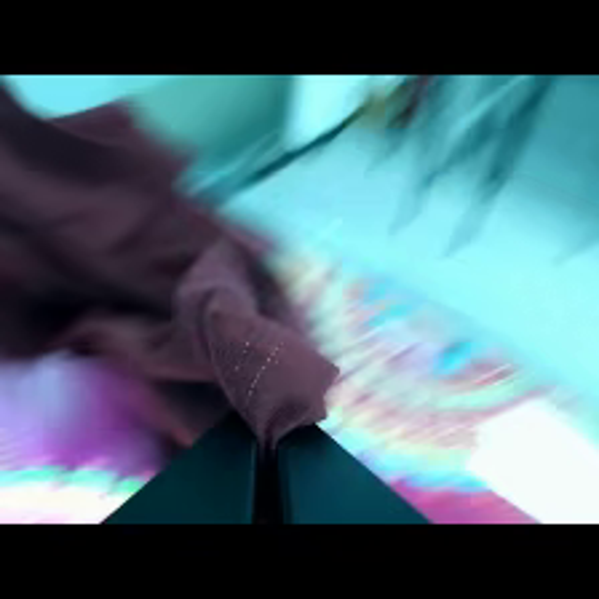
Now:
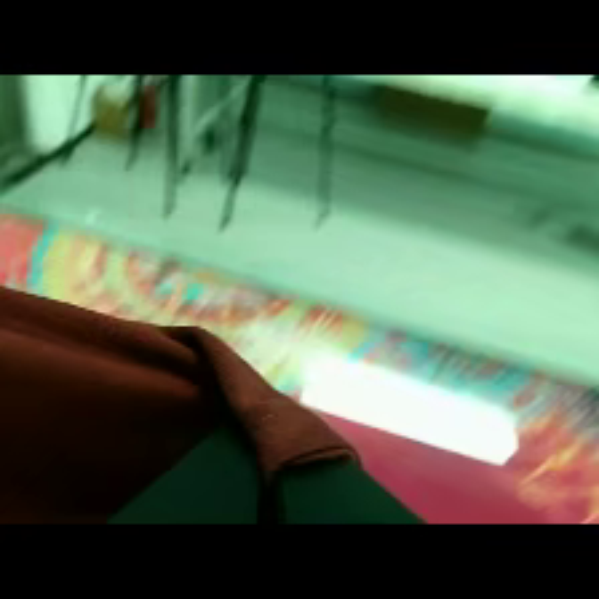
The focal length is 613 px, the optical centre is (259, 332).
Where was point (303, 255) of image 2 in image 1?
[530, 302]
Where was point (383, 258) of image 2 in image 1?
out of view
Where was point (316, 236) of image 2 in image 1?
[550, 283]
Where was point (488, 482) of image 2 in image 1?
out of view
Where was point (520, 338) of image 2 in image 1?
out of view
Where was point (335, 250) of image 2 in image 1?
[570, 301]
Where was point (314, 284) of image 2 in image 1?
[538, 338]
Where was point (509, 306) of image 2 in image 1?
out of view
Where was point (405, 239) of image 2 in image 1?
out of view
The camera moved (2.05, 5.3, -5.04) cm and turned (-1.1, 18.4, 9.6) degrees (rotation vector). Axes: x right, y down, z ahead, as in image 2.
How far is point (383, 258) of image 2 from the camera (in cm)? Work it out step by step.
Match in image 1: out of view, so can't triangulate
Depth by eye ≈ 227.0 cm
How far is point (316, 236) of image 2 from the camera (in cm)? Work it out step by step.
Match in image 1: (550, 283)
Lens distortion: small
Without the rotation = (550, 283) rotated by (1.1, -18.4, -9.6) degrees = (324, 248)
Shift in y = 248 - 236 = 12 px
Pixels from centre = 248 - 332 = -84 px
Depth = (focal length × move down - pixels from centre × move ahead) / shift = (613 × 5.3 - (-84) × (-5.04)) / 12 = (3248.9 - 423.36) / 12 = 2825.54 / 12 = 235.5 cm
